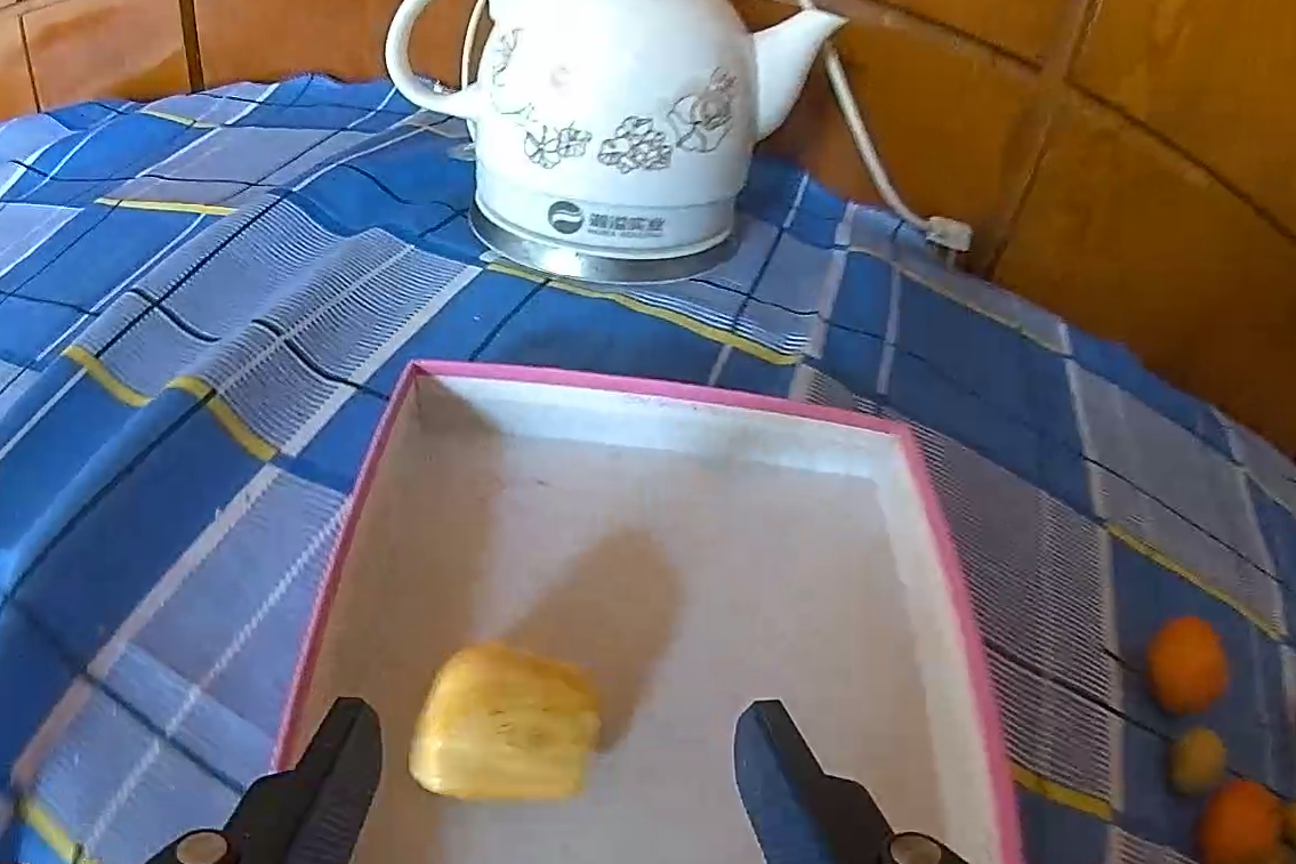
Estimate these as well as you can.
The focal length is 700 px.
<question>Give me the width of the yellow fruit chunk, please.</question>
<answer>0.043 meters</answer>
<question>Let me know the depth of the white floral kettle.</question>
<answer>0.268 meters</answer>
<question>Which has more distance from the camera: the blue plaid tablecloth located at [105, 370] or the yellow fruit chunk?</question>
<answer>the blue plaid tablecloth</answer>
